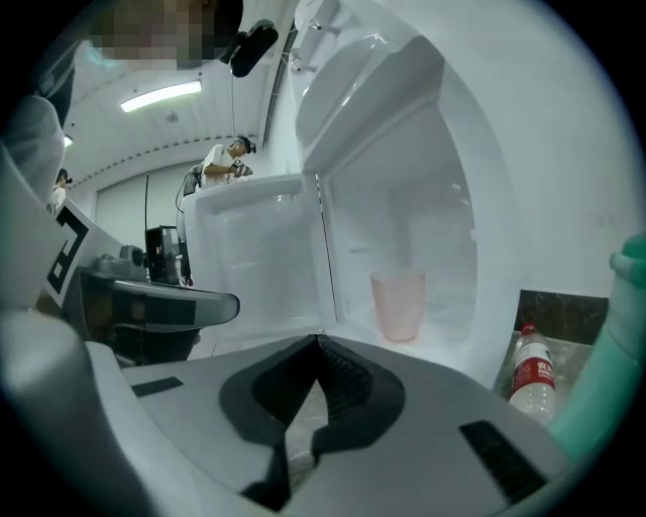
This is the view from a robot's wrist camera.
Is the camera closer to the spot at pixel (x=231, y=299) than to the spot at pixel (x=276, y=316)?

Yes

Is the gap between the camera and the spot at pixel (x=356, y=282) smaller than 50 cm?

Yes

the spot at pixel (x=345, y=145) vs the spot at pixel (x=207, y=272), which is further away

The spot at pixel (x=207, y=272) is further away.

